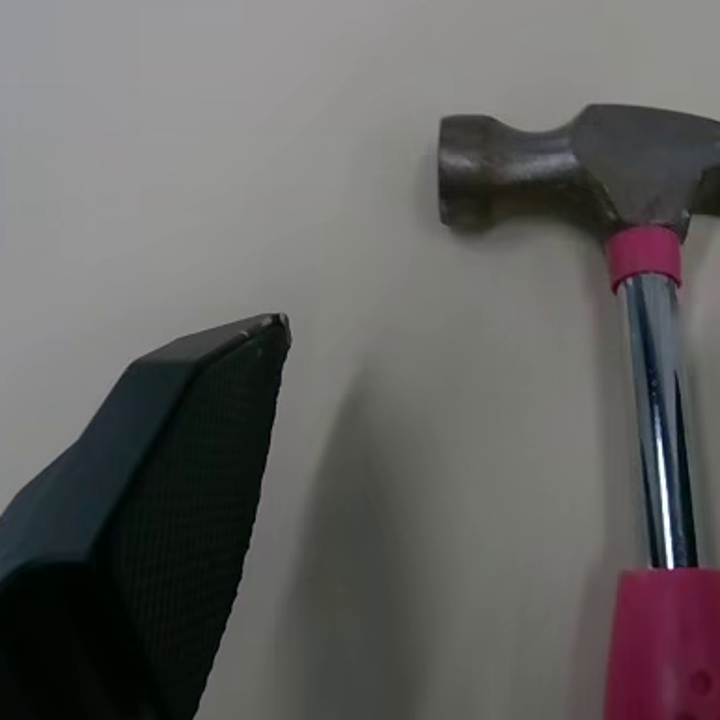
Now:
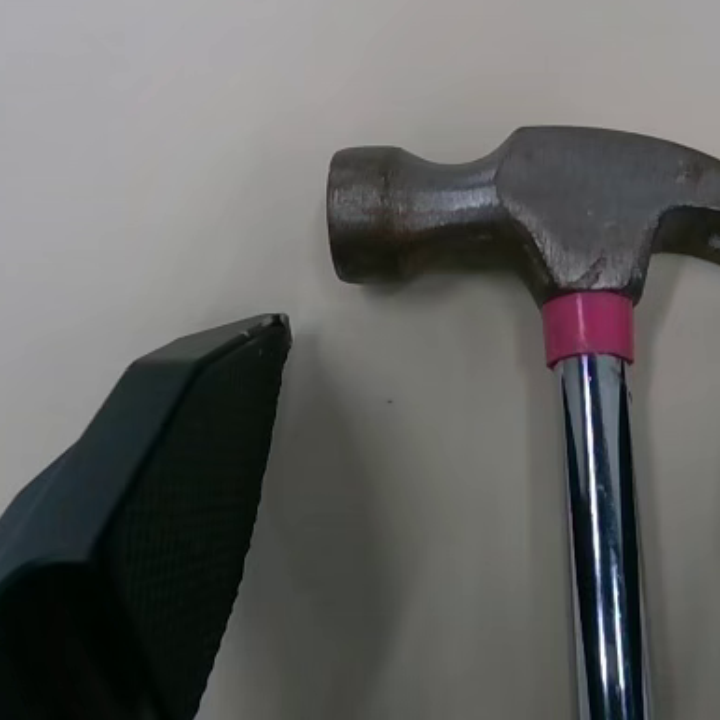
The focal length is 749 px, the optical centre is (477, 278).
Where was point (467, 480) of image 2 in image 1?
[540, 384]
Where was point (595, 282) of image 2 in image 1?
[652, 218]
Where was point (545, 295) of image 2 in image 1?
[609, 232]
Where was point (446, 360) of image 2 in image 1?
[521, 292]
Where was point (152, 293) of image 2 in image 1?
[269, 234]
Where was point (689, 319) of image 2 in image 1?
out of view
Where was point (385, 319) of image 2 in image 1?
[468, 260]
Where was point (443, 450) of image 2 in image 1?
[519, 361]
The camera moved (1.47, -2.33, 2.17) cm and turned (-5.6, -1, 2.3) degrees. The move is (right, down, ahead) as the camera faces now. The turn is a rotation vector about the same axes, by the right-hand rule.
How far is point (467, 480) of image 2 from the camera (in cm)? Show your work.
Match in image 1: (540, 384)
Lens distortion: small
With the camera's turn undone = (540, 384) rotated by (5.6, 1, -2.3) degrees = (555, 307)
Disparity in y = 307 - 480 = -173 px
Pixels from centre = 307 - 278 = 29 px
Depth = (focal length * move down - pixels from centre * move ahead) / disparity = (749 * (-2.33) - 29 * 2.17) / (-173) = (-1745.17 - 62.93) / (-173) = -1808.1 / (-173) = 10.5 cm
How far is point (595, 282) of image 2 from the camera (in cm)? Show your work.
Match in image 1: (652, 218)
Lens distortion: small
With the camera's turn undone = (652, 218) rotated by (5.6, 1, -2.3) degrees = (664, 136)
Disparity in y = 136 - 282 = -146 px
Pixels from centre = 136 - 278 = -142 px
Depth = (focal length * move down - pixels from centre * move ahead) / disparity = (749 * (-2.33) - (-142) * 2.17) / (-146) = (-1745.17 - (-308.14)) / (-146) = -1437.03 / (-146) = 9.8 cm
